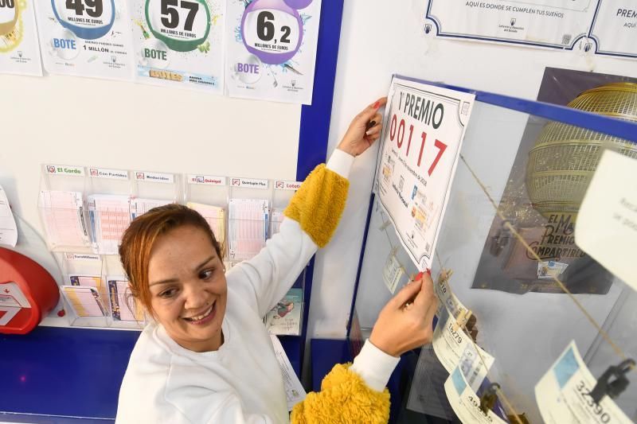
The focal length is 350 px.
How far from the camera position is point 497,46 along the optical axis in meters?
0.94

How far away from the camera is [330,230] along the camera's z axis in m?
1.07

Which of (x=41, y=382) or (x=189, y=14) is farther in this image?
(x=41, y=382)

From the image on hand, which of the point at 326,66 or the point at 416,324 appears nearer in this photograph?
the point at 416,324

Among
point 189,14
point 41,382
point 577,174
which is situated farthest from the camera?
point 41,382

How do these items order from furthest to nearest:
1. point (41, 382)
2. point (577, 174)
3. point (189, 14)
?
point (41, 382) > point (189, 14) > point (577, 174)

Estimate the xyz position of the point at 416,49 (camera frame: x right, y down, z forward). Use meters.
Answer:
(0.26, -0.43, 0.94)

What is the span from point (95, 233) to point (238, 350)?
62 cm

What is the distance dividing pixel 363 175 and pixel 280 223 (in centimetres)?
30

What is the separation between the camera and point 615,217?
346 millimetres

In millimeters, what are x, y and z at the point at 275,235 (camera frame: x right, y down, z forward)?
(-132, 70, 1073)

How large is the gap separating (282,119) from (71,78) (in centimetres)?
57

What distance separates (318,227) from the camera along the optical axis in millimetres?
1043

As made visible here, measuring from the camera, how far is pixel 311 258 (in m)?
1.17

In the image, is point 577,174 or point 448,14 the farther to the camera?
point 448,14

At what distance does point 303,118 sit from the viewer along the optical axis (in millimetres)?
997

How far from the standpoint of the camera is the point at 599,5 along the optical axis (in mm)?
898

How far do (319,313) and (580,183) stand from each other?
3.10 feet

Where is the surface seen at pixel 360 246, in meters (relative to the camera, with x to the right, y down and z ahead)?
(0.14, 0.11, 1.18)

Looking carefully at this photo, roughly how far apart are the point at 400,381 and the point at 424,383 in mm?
88

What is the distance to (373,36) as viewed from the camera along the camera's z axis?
36.5 inches

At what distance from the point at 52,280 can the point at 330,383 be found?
3.36 feet

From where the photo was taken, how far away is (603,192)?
36 cm
